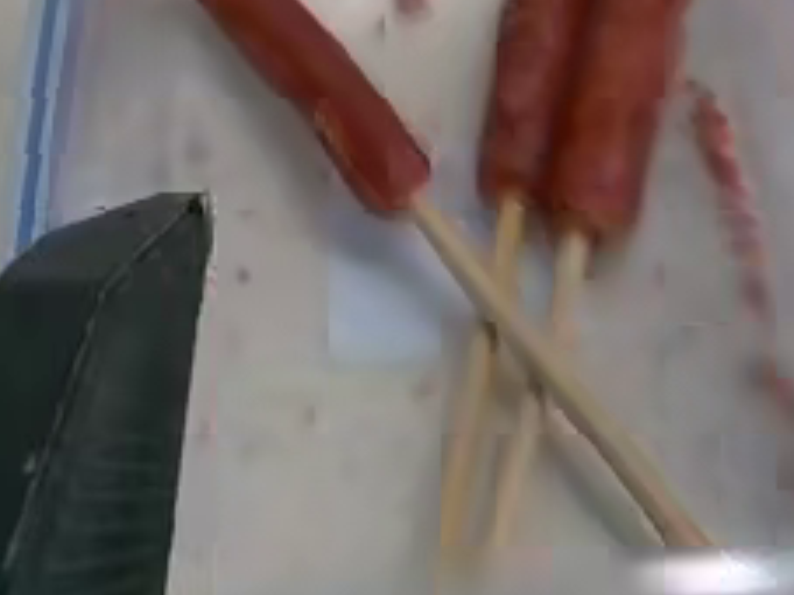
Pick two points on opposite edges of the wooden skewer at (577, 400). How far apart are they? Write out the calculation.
True span ≈ 8.0 cm
Edge pixels: (413, 197), (697, 549)
Span in pixels = √((697 - 413)² + (549 - 197)²) = 452 px
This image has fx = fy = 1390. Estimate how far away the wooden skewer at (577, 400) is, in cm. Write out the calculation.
Distance from the camera = focal length × true span / span in pixels = 1390 × 8.0 / 452 = 24.6 cm
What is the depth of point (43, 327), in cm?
7.4
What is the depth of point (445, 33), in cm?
29.7
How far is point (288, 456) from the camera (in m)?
0.237
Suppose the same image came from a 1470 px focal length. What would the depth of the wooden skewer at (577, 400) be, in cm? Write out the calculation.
Distance from the camera = focal length × true span / span in pixels = 1470 × 8.0 / 452 = 26.0 cm
